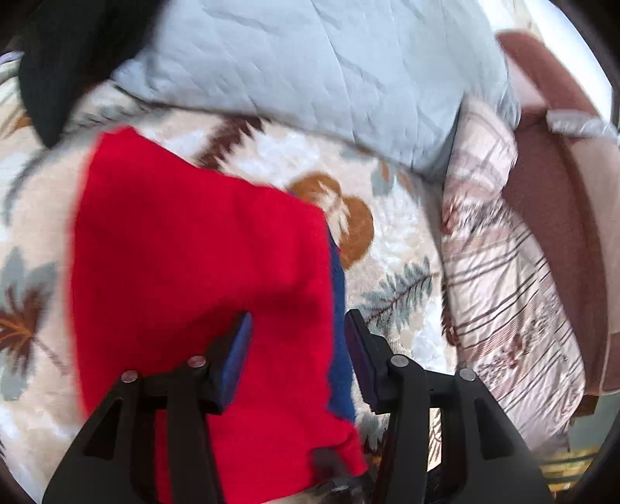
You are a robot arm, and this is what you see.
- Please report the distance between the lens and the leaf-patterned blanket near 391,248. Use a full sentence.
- Looking through the camera, the leaf-patterned blanket near 391,248 is about 283 mm away.
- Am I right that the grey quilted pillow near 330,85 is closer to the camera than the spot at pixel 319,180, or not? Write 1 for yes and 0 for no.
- 1
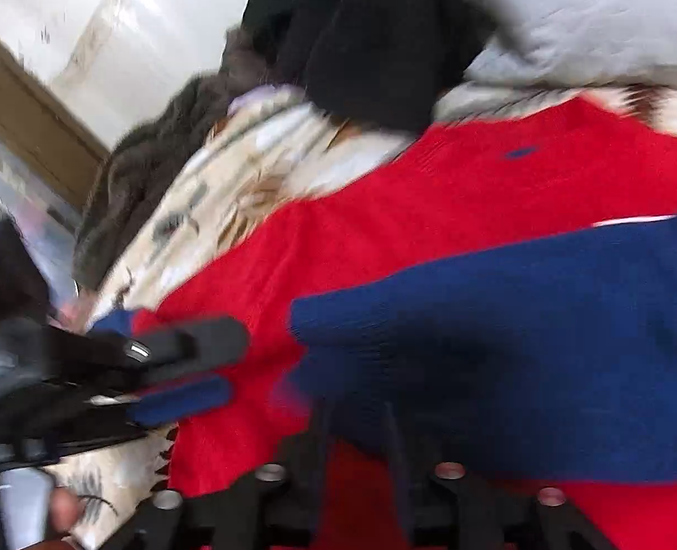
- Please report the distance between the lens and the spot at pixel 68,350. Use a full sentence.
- Looking through the camera, the spot at pixel 68,350 is about 72 mm away.
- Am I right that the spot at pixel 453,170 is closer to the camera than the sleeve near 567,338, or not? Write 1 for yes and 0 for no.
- 0
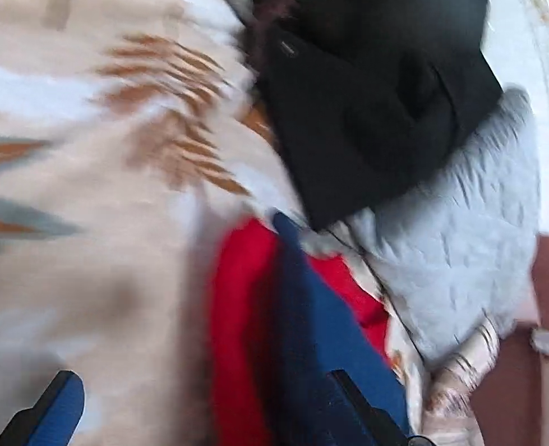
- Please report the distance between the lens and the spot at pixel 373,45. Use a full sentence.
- Looking through the camera, the spot at pixel 373,45 is about 297 mm away.
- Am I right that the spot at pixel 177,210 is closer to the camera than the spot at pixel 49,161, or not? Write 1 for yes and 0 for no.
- 0
